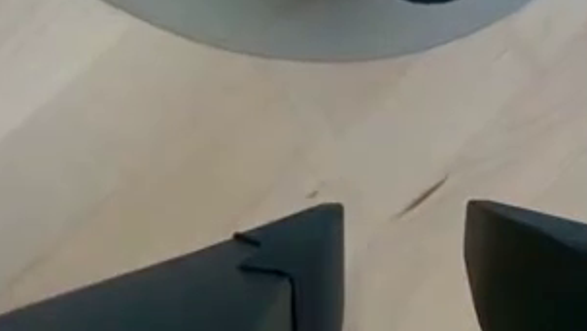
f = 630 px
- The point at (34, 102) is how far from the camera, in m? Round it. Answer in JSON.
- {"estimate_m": 0.25}
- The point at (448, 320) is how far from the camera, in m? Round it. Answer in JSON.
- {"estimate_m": 0.29}
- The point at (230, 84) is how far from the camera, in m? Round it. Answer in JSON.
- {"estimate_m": 0.27}
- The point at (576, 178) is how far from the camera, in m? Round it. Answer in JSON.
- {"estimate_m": 0.31}
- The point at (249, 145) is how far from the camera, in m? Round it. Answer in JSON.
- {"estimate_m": 0.27}
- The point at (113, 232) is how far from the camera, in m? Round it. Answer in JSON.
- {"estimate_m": 0.26}
